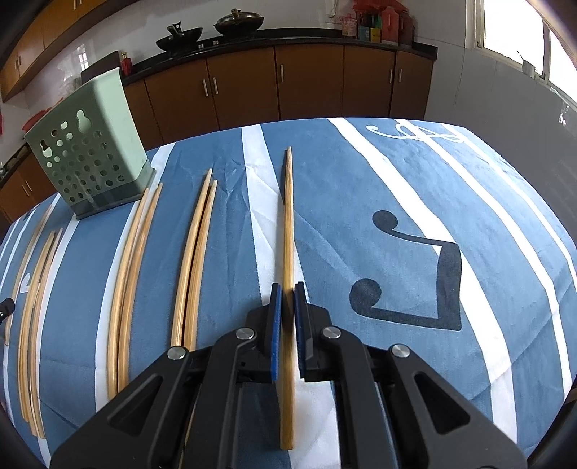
* **point (195,112) to point (228,390) straight line (m):** 1.413
* **point (239,103) camera distance (m):** 1.136
* **deeper of point (223,71) and point (291,84):** point (291,84)
* **point (122,375) depth (from camera) (m):** 0.090
* **distance from camera to point (228,390) (m):** 0.051
* **point (395,248) distance to camera (m):** 0.152
* **point (195,112) camera distance (m):** 1.105
